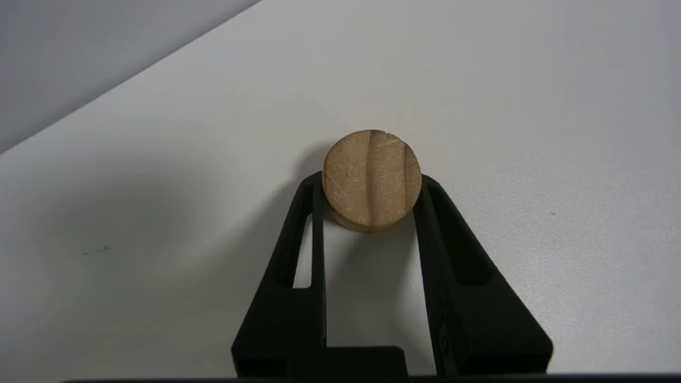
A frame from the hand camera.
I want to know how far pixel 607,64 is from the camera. 0.151 m or so.
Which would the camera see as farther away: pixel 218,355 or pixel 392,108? Pixel 392,108, by depth.
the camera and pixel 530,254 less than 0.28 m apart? Yes
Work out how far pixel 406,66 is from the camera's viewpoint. Close to 0.148 m.
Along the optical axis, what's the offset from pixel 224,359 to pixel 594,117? The gap is 0.025 m.
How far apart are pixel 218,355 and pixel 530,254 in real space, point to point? Just about 0.121 m.
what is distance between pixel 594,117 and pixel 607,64 I'd say 0.028 m.
